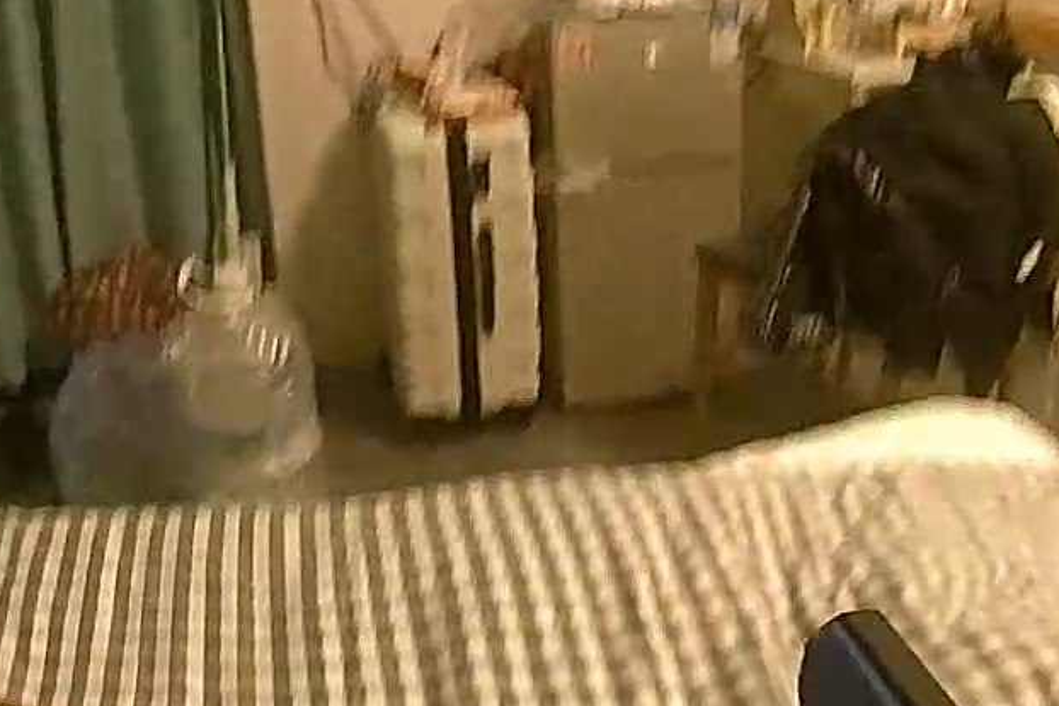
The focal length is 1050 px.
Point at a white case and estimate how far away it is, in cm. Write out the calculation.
Position in the image: (453, 186)
Opposite edges: (385, 264), (536, 255)
Span in pixels = √((536 - 385)² + (264 - 255)²) = 151 px
Physical span ≈ 28.9 cm
Distance = focal length · physical span / span in pixels = 1050 · 28.9 / 151 = 201.0 cm
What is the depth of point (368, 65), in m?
2.255
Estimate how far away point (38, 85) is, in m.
2.244
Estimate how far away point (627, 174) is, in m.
1.990
